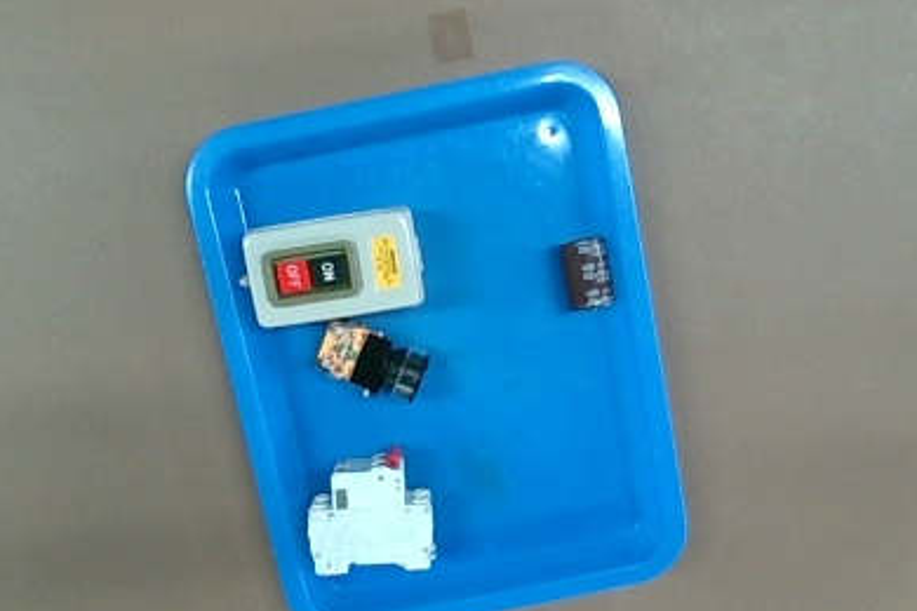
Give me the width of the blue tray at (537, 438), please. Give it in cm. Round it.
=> 26 centimetres
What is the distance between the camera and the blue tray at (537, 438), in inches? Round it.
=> 24 inches
